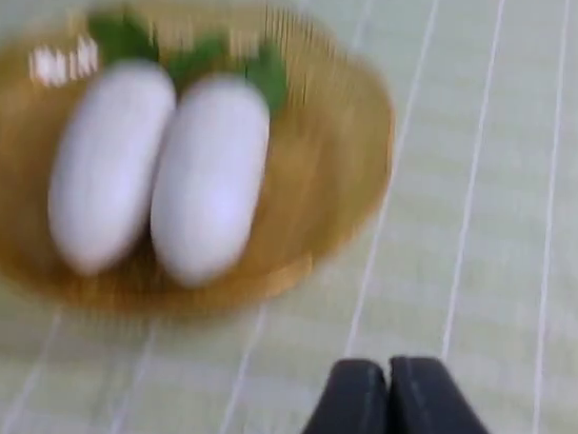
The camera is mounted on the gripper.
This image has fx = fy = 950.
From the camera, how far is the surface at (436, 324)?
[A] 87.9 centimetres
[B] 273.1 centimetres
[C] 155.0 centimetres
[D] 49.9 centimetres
[D]
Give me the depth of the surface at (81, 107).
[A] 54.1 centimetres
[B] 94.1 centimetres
[A]
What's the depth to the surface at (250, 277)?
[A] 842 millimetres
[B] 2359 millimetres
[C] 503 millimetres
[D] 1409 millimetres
[C]
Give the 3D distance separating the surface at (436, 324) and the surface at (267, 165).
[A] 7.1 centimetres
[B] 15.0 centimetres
[B]
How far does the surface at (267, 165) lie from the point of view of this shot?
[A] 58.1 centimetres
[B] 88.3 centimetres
[A]
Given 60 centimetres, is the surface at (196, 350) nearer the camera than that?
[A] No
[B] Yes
[B]
